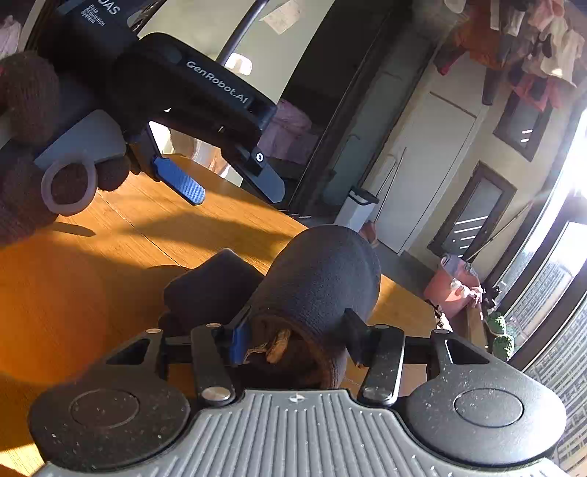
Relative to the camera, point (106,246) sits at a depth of 0.220 meters.
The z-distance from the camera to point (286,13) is 0.418 meters.
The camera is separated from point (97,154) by 0.110 meters.
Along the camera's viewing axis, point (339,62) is 1.564 meters out.
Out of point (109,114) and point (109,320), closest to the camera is point (109,114).
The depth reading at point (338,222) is 2.193 meters.
